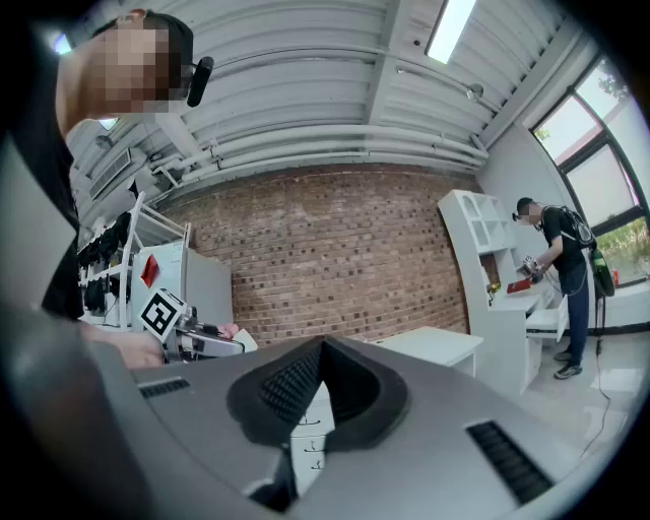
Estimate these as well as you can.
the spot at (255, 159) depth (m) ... 1.27
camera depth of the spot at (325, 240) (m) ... 1.31
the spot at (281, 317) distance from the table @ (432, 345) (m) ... 1.07
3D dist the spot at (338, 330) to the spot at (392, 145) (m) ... 1.87
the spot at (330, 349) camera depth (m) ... 0.09
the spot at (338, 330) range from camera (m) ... 1.13
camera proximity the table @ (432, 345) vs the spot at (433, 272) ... table @ (432, 345)
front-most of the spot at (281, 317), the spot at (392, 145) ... spot at (281, 317)
